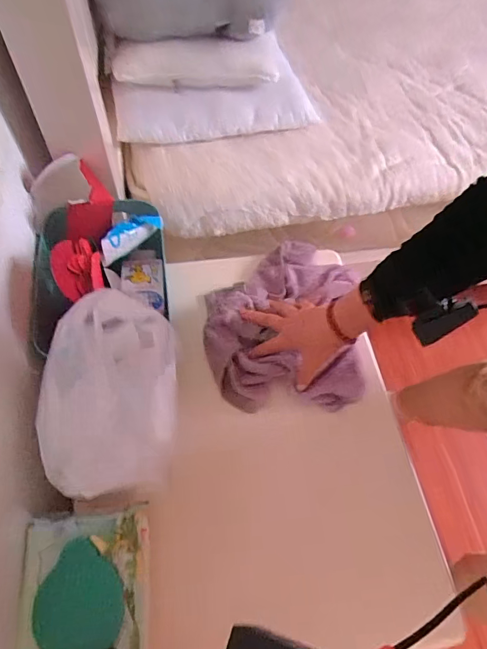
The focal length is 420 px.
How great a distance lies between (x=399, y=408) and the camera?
1.03m

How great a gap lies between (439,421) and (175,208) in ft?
2.37

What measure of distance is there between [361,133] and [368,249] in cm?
24.7

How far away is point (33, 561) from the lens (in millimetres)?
398

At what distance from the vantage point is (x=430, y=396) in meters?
0.94

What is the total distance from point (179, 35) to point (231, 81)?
11.3 centimetres

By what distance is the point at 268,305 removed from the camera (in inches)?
24.29

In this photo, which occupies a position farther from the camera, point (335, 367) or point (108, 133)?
point (108, 133)

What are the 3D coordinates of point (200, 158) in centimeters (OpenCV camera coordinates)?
(-7.2, -27.8, 70.3)

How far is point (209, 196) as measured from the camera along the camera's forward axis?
0.68 m

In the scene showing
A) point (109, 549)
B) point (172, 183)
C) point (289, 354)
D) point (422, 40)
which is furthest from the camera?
point (422, 40)

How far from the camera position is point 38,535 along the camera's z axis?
0.41 m

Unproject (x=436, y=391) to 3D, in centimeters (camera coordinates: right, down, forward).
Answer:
(42.0, 14.5, 91.4)

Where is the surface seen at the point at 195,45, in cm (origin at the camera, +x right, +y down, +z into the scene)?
(-7.8, -44.9, 67.1)

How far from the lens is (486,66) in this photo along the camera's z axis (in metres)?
1.12

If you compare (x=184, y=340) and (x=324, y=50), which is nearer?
(x=184, y=340)

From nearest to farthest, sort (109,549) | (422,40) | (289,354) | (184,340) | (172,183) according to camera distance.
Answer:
1. (109,549)
2. (289,354)
3. (184,340)
4. (172,183)
5. (422,40)

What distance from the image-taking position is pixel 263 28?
2.298 ft

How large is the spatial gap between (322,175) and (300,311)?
1.012 feet

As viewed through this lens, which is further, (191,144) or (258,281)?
(191,144)

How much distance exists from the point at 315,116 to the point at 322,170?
124mm

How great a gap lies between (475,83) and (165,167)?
884mm

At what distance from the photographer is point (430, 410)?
946 millimetres
